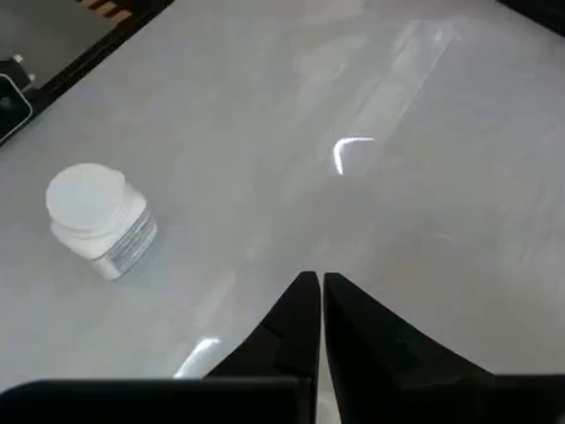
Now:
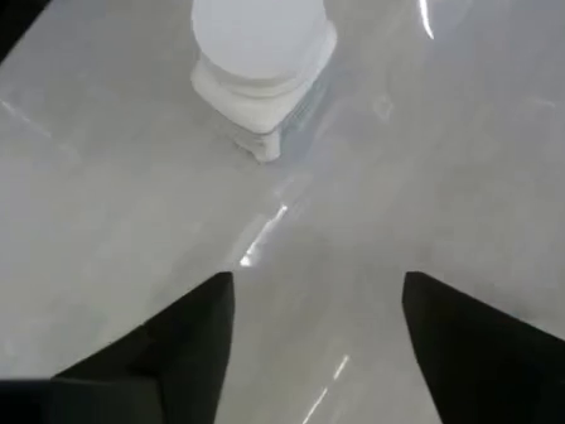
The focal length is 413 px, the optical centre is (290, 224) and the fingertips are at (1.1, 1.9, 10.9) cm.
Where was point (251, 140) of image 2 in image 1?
[93, 264]
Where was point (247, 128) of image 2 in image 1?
[85, 257]
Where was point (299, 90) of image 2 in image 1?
[117, 234]
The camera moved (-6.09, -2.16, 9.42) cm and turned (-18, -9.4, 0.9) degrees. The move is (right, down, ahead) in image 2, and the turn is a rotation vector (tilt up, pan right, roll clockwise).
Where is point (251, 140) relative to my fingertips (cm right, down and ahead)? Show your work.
Match in image 1: (93, 264)
Lens distortion: small
With the camera's turn undone = (93, 264) rotated by (18, 9.4, -0.9) degrees = (168, 136)
Parallax in x = 168 - 251 = -83 px
Pixels from centre = 168 - 290 = -122 px
Depth = (focal length * move right - pixels from centre * move ahead) / parallax = (413 * (-6.09) - (-122) * 9.42) / (-83) = (-2515.17 - (-1149.24)) / (-83) = -1365.93 / (-83) = 16.5 cm
Right of the camera = (x - centre x) * depth / focal length = (251 - 290) * 16.5 / 413 = -1.6 cm
Down from the camera = (y - centre y) * depth / focal length = (140 - 224) * 16.5 / 413 = -3.4 cm
Offset = (right, down, depth) - fingertips = (-1.6, -3.4, 16.5) - (1.1, 1.9, 10.9) = (-2.7, -5.3, 5.6) cm
Is that point where the fingertips would close? no
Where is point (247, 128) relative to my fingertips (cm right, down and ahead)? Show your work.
Match in image 1: (85, 257)
Lens distortion: small
With the camera's turn undone = (85, 257) rotated by (18, 9.4, -0.9) degrees = (160, 130)
Parallax in x = 160 - 247 = -87 px
Pixels from centre = 160 - 290 = -130 px
Depth = (focal length * move right - pixels from centre * move ahead) / parallax = (413 * (-6.09) - (-130) * 9.42) / (-87) = (-2515.17 - (-1224.6)) / (-87) = -1290.57 / (-87) = 14.8 cm
Right of the camera = (x - centre x) * depth / focal length = (247 - 290) * 14.8 / 413 = -1.5 cm
Down from the camera = (y - centre y) * depth / focal length = (128 - 224) * 14.8 / 413 = -3.4 cm
Offset = (right, down, depth) - fingertips = (-1.5, -3.4, 14.8) - (1.1, 1.9, 10.9) = (-2.6, -5.3, 3.9) cm
Is that point where the fingertips would close? no
